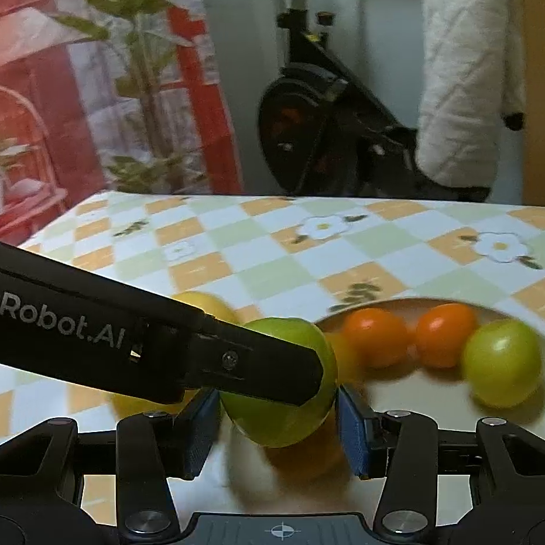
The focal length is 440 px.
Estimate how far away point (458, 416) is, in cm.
22.1
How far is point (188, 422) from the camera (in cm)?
10.6
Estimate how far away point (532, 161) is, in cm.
51.7
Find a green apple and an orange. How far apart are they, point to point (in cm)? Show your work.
Green apple: at (500, 359), depth ≈ 20.1 cm
Orange: at (442, 332), depth ≈ 23.9 cm
Difference across the image ≈ 2.2 cm
Depth difference = 23.9 − 20.1 = 3.8 cm
Total distance = √(difference across the image² + depth difference²) = √(2.2² + 3.8²) = 4.4 cm
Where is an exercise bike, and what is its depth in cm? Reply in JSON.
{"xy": [328, 137], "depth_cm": 123.6}
